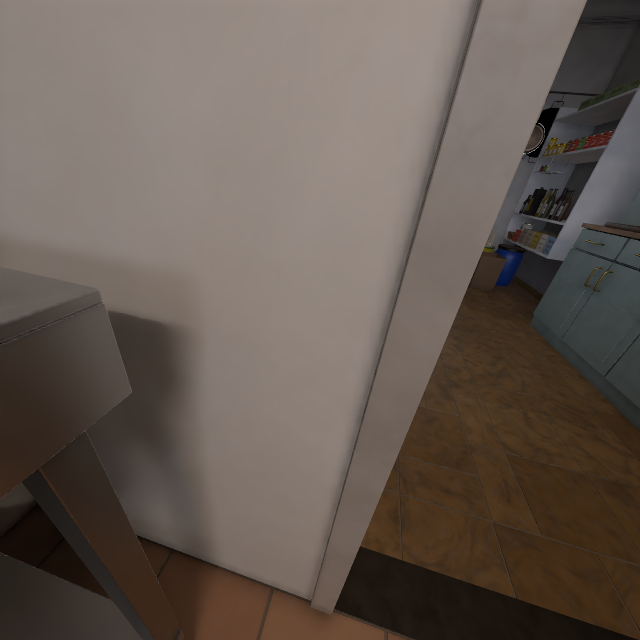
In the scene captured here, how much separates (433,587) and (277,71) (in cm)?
113.3

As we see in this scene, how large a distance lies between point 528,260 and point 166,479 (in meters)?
4.355

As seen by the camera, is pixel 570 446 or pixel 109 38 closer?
pixel 109 38

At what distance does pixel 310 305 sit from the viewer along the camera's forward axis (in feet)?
0.939

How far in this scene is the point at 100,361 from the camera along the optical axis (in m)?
0.192

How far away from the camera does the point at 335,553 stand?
50.5cm

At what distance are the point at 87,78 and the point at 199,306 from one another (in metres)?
0.227

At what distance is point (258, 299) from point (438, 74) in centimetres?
24.3

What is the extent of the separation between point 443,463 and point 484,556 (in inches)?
11.72

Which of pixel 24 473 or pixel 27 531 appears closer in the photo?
pixel 24 473

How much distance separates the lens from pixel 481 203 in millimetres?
199

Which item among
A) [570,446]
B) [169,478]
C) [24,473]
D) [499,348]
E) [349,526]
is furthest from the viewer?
[499,348]

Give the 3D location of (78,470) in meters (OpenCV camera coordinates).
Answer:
(-0.207, 0.129, 0.223)

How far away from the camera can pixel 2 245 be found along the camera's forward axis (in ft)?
1.153

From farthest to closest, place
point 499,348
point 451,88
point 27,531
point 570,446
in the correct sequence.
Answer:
1. point 499,348
2. point 570,446
3. point 27,531
4. point 451,88

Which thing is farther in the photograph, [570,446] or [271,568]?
[570,446]

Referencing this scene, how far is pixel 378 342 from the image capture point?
0.288m

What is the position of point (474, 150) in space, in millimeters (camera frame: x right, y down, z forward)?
(111, -122, 186)

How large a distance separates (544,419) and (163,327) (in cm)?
177.8

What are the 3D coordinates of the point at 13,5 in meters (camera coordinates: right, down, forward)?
(-0.261, -0.268, 0.221)

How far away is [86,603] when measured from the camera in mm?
498

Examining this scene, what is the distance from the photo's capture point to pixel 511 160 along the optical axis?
0.184m

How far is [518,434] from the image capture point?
1243mm
